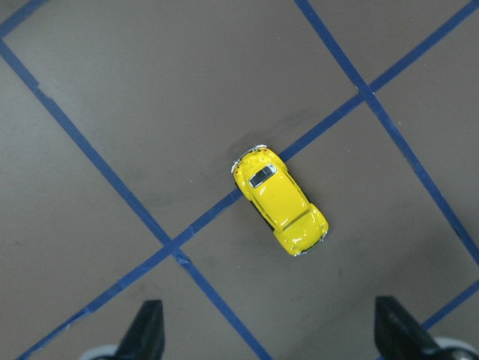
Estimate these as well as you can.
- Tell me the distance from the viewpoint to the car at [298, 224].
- Depth: 0.313 m.
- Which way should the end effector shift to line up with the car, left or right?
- Confirmed: right.
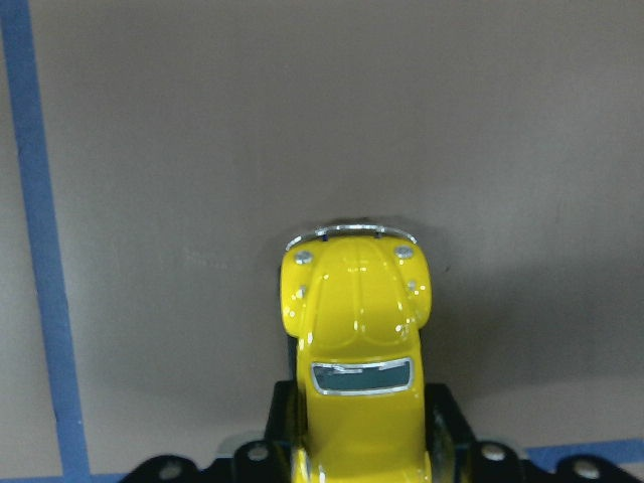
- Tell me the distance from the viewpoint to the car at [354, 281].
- Depth: 0.149 m.
